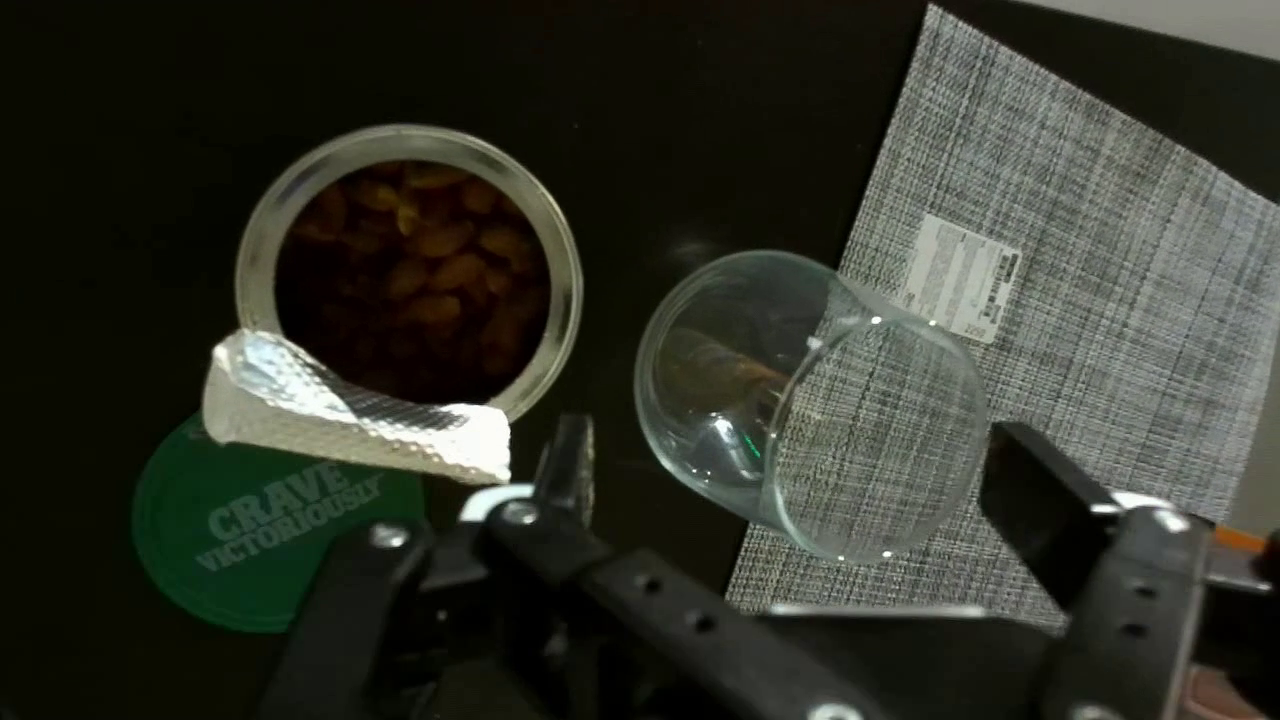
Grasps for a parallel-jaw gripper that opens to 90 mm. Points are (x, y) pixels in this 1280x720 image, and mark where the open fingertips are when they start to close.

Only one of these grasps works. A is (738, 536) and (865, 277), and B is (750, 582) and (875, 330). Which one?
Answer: A

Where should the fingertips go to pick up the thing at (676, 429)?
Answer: [[765, 536], [861, 276]]

